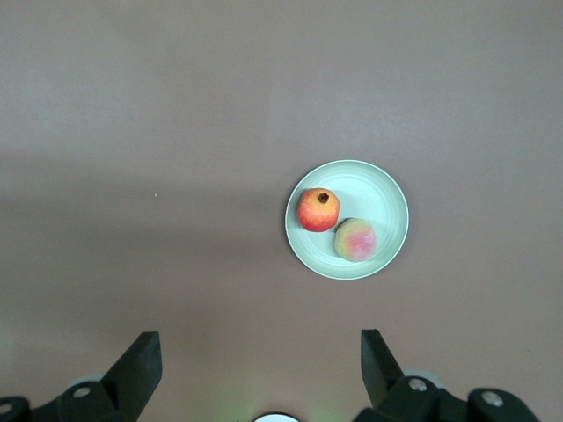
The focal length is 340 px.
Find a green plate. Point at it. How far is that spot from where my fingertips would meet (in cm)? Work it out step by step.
Where the fingertips would meet: at (261, 336), depth ≈ 16.4 cm
Green plate: at (368, 192), depth ≈ 63.4 cm
Ahead = object depth - fingertip depth = 63.4 - 16.4 = 47.0 cm
Right of the fingertips ≈ 16.8 cm
Down from the fingertips ≈ -9.6 cm
Distance = √(ahead² + right² + down²) = √(47.0² + 16.8² + (-9.6)²) = 50.8 cm
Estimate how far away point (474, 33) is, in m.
0.584
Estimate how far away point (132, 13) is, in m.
0.612
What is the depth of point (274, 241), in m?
0.665
